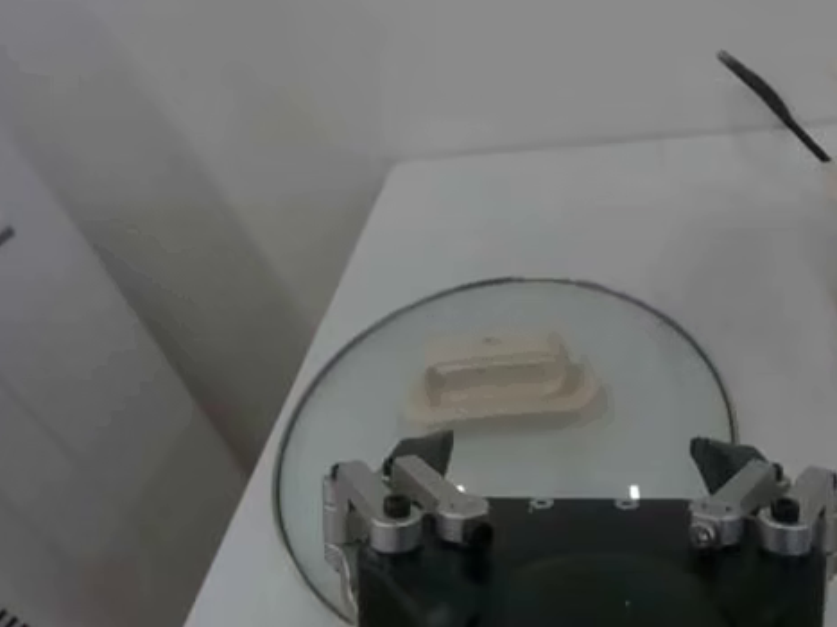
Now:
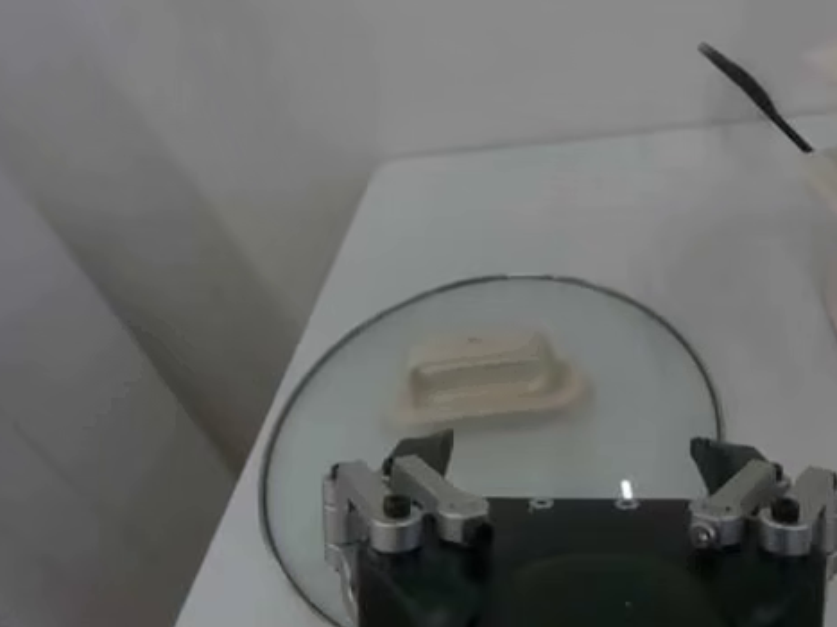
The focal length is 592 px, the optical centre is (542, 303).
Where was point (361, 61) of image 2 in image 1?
[380, 62]
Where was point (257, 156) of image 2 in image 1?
[275, 154]
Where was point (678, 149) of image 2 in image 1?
[694, 156]
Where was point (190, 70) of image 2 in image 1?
[212, 68]
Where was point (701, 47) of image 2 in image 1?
[720, 55]
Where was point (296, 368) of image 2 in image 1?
[309, 366]
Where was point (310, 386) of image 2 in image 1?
[325, 382]
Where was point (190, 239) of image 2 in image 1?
[206, 234]
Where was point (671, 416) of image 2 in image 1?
[684, 422]
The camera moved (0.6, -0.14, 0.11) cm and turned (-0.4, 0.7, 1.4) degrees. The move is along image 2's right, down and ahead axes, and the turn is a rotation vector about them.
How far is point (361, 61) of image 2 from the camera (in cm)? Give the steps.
In image 1: (380, 62)
Lens distortion: small
Corrected for the turn = (380, 62) rotated by (0.4, -0.7, -1.4) degrees = (366, 60)
Shift in x = 366 - 361 = 5 px, too small to triangulate
Estimated depth ≈ 60.0 cm
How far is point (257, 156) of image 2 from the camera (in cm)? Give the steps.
In image 1: (275, 154)
Lens distortion: small
Corrected for the turn = (275, 154) rotated by (0.4, -0.7, -1.4) degrees = (262, 155)
Shift in x = 262 - 257 = 5 px, too small to triangulate
Estimated depth ≈ 65.8 cm
